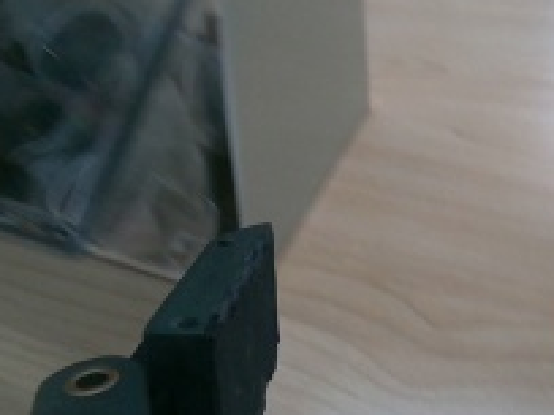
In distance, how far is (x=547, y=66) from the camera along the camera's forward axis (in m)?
0.304

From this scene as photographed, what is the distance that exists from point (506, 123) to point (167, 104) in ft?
0.565

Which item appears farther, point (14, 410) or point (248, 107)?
point (14, 410)

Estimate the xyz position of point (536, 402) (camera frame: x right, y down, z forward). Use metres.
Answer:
(0.085, 0.065, 0.181)

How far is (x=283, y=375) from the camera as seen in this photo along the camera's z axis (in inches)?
8.12

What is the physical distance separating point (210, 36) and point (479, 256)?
0.129 metres

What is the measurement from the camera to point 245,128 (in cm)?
19.7

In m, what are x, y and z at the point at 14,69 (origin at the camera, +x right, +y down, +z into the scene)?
(-0.090, -0.048, 0.227)

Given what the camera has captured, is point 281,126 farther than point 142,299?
No

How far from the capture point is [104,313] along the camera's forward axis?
0.785 feet

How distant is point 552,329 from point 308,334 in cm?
8.9

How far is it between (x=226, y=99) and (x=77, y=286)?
11.1 centimetres

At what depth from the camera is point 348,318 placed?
8.55 inches

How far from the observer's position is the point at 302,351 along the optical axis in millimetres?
211

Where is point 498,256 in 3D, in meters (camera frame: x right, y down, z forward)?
(0.088, 0.019, 0.223)

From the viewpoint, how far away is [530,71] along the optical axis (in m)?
0.303

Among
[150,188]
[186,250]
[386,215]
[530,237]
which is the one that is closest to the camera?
[150,188]

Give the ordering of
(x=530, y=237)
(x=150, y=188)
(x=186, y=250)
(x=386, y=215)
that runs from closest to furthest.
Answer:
(x=150, y=188), (x=186, y=250), (x=530, y=237), (x=386, y=215)

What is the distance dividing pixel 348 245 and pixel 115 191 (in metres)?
0.104

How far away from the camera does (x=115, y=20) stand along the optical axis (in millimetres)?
215

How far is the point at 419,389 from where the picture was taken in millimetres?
193

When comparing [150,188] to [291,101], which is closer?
[150,188]

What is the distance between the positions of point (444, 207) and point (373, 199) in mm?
31
